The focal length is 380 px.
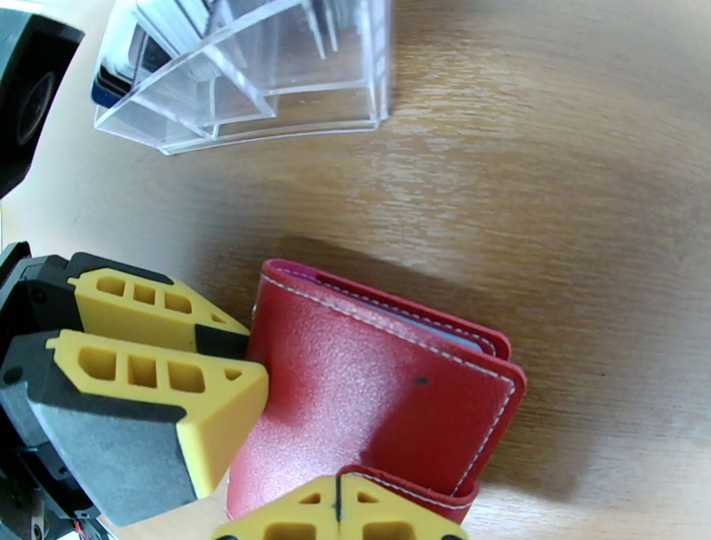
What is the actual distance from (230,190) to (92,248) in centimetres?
11.3

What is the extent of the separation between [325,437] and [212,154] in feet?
0.34

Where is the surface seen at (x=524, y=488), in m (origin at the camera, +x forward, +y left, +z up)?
(0.094, -0.053, -0.060)

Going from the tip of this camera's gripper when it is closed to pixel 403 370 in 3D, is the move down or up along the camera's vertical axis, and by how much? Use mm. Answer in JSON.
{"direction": "up", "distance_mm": 31}

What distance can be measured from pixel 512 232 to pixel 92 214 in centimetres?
20.3

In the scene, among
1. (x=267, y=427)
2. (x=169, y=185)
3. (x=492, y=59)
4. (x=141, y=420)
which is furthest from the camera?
(x=169, y=185)

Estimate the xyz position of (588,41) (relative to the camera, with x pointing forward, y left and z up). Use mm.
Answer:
(67, -66, 70)

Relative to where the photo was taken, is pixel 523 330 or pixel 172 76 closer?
pixel 172 76

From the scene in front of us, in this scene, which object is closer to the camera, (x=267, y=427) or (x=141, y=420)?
(x=141, y=420)

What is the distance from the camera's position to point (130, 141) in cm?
14.5

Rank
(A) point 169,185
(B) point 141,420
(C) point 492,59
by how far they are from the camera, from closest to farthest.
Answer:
(B) point 141,420
(C) point 492,59
(A) point 169,185

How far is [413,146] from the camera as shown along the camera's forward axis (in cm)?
9.5

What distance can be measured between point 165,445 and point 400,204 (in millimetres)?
83

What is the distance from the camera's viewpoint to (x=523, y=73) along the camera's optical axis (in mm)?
78

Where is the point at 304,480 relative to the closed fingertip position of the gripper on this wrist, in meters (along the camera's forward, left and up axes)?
(0.010, 0.016, -0.006)

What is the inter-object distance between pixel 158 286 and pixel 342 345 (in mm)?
62

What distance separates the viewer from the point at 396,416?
8.4 cm

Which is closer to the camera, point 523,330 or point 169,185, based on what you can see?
point 523,330

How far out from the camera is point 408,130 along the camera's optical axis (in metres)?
0.10

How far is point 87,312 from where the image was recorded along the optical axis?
85mm

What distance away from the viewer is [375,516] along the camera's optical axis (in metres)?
0.07

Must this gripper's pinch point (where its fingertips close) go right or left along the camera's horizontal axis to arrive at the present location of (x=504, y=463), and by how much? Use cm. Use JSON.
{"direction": "right", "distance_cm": 4.3}

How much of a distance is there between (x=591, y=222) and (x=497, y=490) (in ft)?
0.27

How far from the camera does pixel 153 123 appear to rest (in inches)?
3.75

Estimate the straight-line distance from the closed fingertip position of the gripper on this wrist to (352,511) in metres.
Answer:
0.02

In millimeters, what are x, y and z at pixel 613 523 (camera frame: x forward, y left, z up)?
(82, -91, -80)

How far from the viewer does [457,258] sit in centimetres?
9.5
